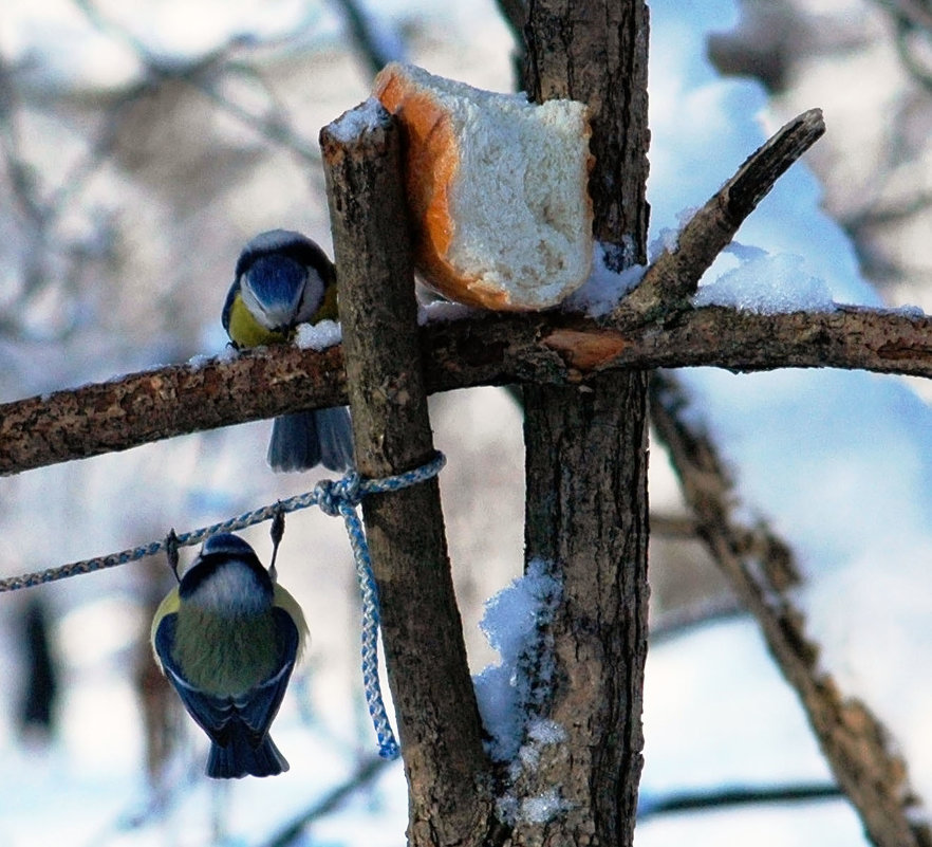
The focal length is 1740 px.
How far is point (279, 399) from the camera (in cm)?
71.3
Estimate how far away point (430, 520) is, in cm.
70.7
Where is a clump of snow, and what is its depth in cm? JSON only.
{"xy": [518, 657], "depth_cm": 75.7}
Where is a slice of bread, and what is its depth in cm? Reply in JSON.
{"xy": [492, 189], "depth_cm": 67.7}
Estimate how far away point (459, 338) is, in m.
0.708
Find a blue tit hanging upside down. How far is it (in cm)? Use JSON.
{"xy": [231, 654], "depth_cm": 76.5}
